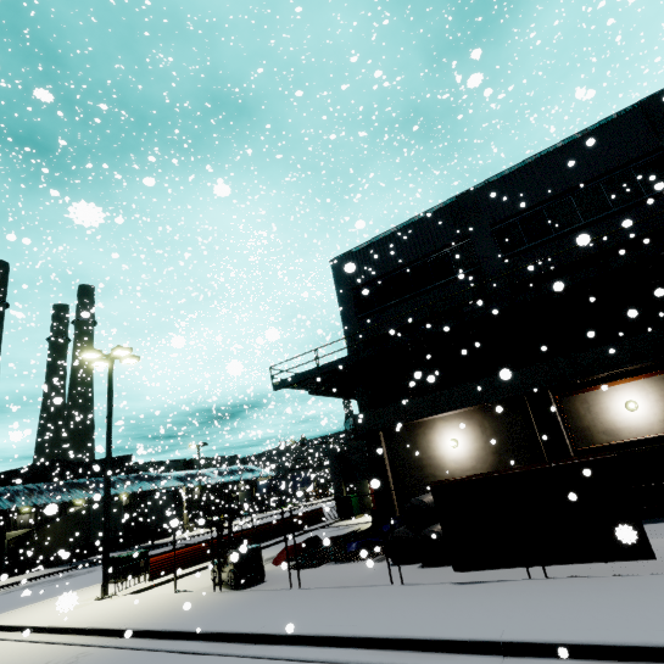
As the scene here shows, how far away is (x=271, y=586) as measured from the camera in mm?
12442

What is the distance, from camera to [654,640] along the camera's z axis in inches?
187

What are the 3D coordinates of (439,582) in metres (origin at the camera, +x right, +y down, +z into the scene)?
(2.63, 6.10, 9.37)

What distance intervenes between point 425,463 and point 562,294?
9.45 metres

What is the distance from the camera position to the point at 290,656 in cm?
708

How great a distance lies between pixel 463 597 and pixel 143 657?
720 centimetres

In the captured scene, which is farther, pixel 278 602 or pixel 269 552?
pixel 269 552

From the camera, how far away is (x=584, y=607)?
612cm

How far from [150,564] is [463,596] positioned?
15.0m

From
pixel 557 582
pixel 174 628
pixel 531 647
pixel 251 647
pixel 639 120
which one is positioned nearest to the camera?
pixel 531 647

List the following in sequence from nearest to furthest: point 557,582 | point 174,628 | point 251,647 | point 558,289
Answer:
point 558,289, point 557,582, point 251,647, point 174,628

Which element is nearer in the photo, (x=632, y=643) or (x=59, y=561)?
(x=632, y=643)

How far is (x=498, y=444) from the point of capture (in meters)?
16.5

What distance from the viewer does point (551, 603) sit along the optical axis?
6496 millimetres

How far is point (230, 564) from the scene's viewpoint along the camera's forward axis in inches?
520

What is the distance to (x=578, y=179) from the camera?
16805mm

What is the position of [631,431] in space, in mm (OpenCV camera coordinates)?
(11122, 3685, 14018)

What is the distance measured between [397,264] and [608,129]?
10.9 meters

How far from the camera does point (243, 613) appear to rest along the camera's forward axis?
9.62 m

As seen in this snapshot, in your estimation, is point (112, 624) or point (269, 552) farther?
point (269, 552)

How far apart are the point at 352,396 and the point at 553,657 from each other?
824 inches

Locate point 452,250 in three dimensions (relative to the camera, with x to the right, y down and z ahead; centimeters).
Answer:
(619, -417, 1964)

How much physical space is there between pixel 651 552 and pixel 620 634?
281 centimetres
